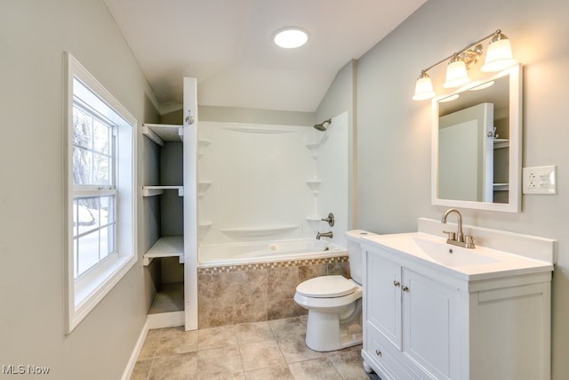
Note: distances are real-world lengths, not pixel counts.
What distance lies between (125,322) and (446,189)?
2.23 m

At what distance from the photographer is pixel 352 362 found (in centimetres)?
196

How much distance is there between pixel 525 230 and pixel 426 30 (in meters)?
1.44

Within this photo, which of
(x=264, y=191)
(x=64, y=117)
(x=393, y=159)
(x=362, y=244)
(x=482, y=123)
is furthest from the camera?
(x=264, y=191)

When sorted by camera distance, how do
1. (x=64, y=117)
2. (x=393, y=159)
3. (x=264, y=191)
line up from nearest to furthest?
1. (x=64, y=117)
2. (x=393, y=159)
3. (x=264, y=191)

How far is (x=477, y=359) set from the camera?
1.13 m

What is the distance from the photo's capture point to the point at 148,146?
2.65 metres

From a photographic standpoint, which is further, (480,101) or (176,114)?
(176,114)

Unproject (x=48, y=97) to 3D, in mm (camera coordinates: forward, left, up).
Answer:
(941, 800, 313)

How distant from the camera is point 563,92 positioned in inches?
47.1

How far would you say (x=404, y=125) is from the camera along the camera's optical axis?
2.15 m

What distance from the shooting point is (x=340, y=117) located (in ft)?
9.83

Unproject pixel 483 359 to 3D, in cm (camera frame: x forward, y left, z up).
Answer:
(114, -82, -70)

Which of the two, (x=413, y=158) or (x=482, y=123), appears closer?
(x=482, y=123)

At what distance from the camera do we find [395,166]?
88.8 inches

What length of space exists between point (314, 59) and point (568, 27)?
192 centimetres

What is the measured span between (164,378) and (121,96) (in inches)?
72.2

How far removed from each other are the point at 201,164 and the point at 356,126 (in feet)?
6.05

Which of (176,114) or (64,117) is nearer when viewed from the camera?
(64,117)

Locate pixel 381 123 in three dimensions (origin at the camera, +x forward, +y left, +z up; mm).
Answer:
(2406, -844, 578)

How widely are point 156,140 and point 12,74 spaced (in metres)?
2.10

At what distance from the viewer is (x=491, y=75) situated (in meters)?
1.49

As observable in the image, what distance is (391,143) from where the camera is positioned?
7.52 ft
